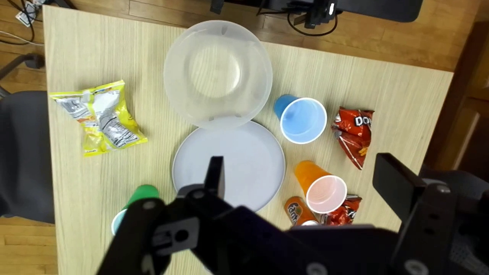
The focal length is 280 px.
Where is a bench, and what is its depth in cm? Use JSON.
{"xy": [405, 107], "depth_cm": 70.4}
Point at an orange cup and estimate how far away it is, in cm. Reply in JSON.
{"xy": [319, 185], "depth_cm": 63.7}
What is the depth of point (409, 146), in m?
0.74
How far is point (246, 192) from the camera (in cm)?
69.5
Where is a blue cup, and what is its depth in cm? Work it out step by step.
Location: (302, 120)
Edges: (295, 143), (303, 98)
Size in the image = √((303 − 295)² + (143 − 98)²) = 46 px
Physical size ≈ 9.8 cm
Depth = focal length × physical size / size in the image = 280 × 9.8 / 46 = 59.7 cm
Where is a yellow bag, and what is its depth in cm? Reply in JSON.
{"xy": [104, 118], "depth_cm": 53.2}
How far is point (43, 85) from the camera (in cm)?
116.5
